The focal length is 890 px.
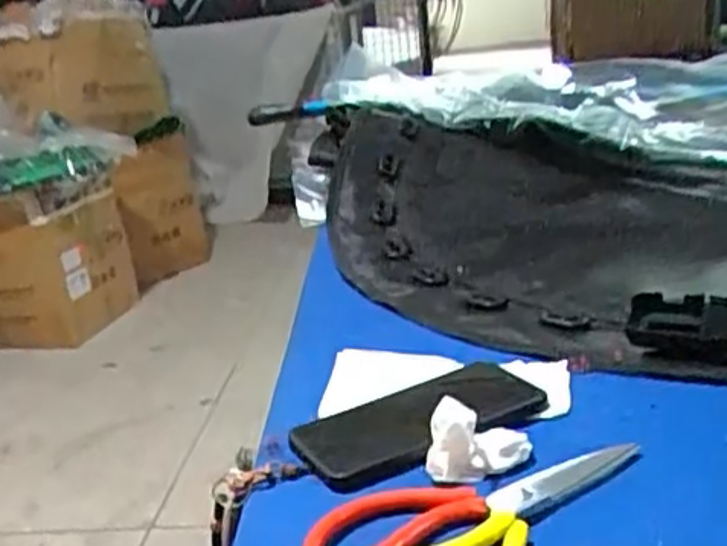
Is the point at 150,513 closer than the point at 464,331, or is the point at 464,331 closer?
the point at 464,331

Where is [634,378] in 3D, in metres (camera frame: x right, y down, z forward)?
(0.193, 0.075, 0.639)

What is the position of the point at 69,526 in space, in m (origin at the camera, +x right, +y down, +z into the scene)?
(-0.626, 0.540, 1.882)

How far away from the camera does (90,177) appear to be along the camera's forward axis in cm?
281.3

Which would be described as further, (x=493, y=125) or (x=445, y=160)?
(x=493, y=125)

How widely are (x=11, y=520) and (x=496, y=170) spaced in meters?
1.416

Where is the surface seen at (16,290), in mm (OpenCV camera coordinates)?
(-1097, 55, 2787)

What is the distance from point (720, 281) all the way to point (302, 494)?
1.570 feet

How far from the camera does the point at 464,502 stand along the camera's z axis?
0.500 m

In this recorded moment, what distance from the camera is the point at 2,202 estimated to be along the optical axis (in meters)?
2.592

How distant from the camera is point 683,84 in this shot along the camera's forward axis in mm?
1389

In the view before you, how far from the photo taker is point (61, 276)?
282.4cm

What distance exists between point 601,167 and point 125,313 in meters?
2.105

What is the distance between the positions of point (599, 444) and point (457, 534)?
0.428 ft

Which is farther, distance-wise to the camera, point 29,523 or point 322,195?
point 29,523

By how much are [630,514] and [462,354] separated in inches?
9.43

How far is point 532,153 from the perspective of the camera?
1.076 m

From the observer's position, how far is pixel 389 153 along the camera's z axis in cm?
104.0

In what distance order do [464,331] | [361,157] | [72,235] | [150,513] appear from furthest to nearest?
1. [72,235]
2. [150,513]
3. [361,157]
4. [464,331]

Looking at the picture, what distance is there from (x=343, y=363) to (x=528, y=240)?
324mm

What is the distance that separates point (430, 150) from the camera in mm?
1016

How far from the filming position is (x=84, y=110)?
2.807m

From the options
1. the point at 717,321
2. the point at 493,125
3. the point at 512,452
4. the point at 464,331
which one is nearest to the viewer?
the point at 512,452
